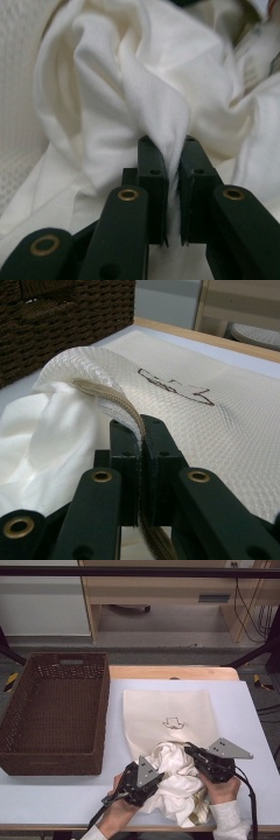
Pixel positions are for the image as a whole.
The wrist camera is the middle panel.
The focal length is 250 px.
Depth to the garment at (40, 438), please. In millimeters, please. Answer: It's about 132mm away.
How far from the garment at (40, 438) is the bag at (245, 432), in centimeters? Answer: About 19.0cm, straight-line.
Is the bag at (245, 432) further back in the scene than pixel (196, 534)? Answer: Yes.
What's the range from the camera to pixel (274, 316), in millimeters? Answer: Approximately 1250mm.
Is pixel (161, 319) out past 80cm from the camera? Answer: Yes.
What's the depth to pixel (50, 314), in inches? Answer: It's roughly 12.1in from the lens.
